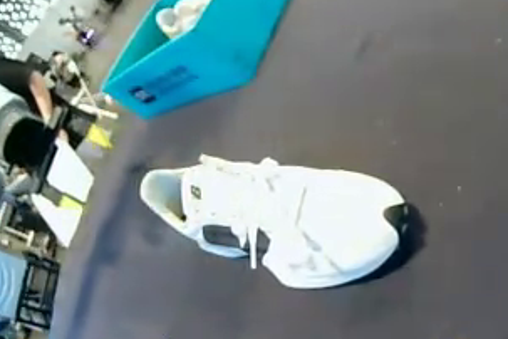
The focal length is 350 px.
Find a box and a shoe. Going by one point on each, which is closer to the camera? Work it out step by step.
Box: pixel (161, 74), depth ≈ 55.4 cm
Shoe: pixel (322, 229), depth ≈ 28.2 cm
Compare the depths: 28.2 < 55.4
Answer: shoe
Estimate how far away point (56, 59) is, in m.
4.698
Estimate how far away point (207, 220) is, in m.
0.329
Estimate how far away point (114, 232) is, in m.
0.643
